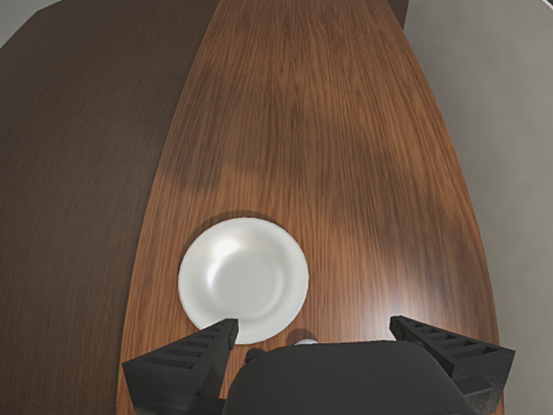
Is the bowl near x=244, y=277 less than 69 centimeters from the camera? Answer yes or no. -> Yes.
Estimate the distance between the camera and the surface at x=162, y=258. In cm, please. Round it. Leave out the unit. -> 48
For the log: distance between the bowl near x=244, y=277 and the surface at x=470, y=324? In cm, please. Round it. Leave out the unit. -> 35
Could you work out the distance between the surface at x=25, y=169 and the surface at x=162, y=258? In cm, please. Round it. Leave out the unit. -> 189
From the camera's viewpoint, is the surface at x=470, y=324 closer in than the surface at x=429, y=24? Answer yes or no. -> Yes.
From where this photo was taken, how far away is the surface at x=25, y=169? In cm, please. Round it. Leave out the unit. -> 161
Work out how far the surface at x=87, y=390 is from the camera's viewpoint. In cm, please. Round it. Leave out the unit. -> 98
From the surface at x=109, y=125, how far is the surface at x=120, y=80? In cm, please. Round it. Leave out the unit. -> 48
